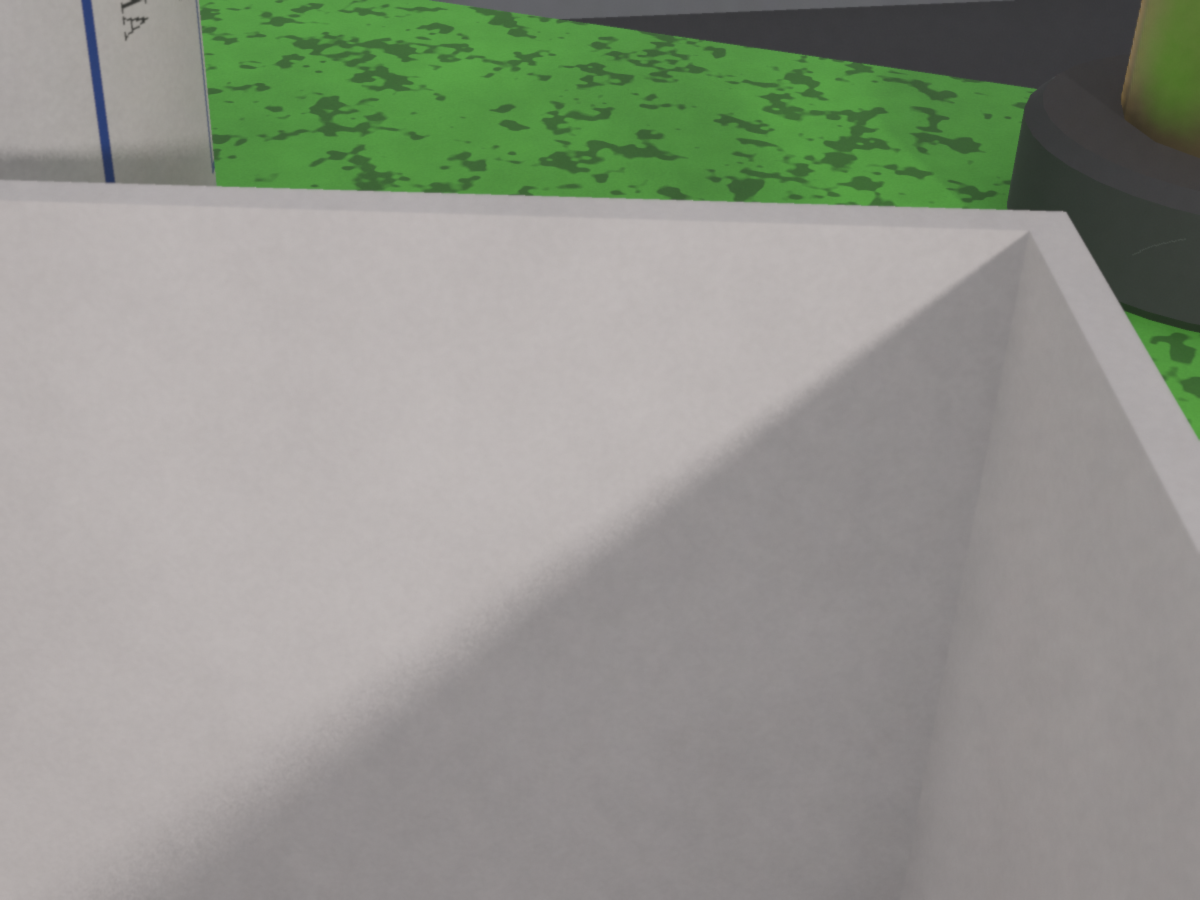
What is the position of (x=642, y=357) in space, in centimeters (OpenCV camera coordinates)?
(0.4, -0.9, 16.7)

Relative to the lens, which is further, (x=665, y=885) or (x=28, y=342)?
(x=665, y=885)

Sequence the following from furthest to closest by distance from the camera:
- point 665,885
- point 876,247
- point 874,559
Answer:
1. point 665,885
2. point 874,559
3. point 876,247

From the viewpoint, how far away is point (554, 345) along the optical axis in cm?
16.6

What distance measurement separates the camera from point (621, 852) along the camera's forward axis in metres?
0.205

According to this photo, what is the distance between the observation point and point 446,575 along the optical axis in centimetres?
18.2

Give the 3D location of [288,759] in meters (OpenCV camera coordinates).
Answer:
(-0.037, 0.037, 0.196)

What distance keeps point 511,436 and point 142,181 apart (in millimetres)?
75

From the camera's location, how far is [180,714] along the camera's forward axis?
19.2 centimetres

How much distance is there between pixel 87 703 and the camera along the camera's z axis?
0.627 feet

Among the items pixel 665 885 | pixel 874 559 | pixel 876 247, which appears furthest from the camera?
pixel 665 885

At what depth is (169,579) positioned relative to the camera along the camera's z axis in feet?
0.595

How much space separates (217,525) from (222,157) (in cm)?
31.0

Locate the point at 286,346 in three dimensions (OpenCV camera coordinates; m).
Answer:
(-0.031, -0.010, 0.166)

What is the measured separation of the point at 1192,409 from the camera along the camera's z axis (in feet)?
1.211

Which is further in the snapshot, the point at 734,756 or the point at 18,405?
the point at 734,756

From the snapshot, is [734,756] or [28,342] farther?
[734,756]

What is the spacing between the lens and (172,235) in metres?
0.159

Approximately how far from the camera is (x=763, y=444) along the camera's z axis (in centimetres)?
17.3

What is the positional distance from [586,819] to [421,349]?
0.067m

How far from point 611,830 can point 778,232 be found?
82mm

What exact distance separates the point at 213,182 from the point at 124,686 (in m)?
0.083

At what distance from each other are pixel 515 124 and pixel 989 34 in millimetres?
2486
